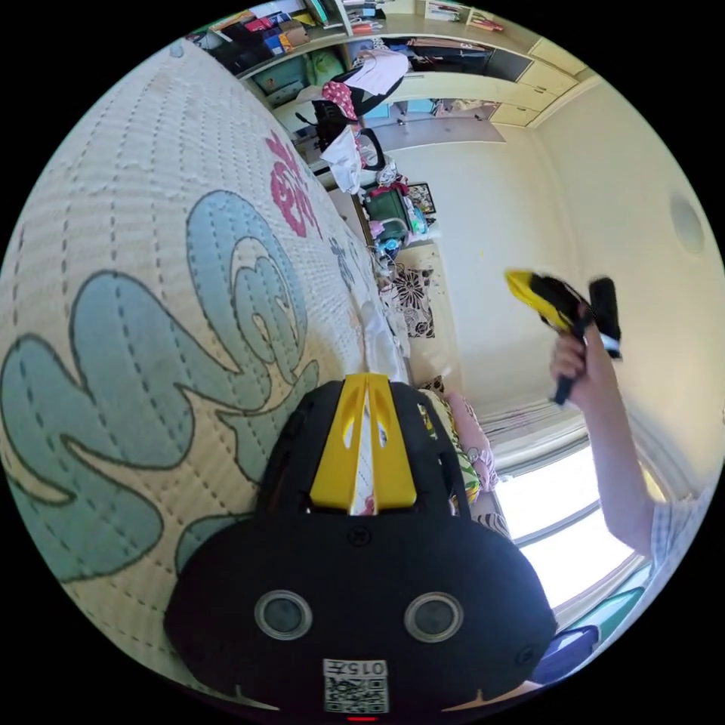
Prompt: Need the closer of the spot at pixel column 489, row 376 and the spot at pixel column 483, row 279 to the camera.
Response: spot at pixel column 483, row 279

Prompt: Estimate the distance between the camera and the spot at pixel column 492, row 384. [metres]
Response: 3.35

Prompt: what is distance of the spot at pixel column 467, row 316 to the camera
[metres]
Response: 2.98

